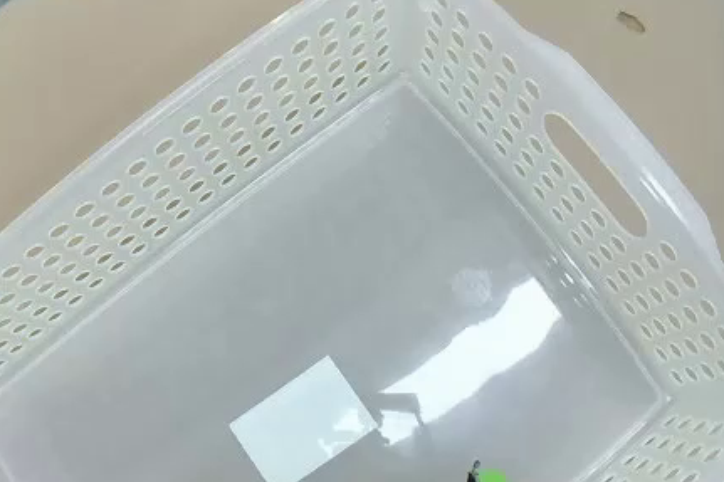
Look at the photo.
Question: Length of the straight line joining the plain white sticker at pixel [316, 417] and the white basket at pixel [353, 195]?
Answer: 93 millimeters

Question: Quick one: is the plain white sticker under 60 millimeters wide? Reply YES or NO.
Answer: YES

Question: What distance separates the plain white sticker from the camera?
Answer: 242 millimeters

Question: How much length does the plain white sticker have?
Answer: 50 millimeters

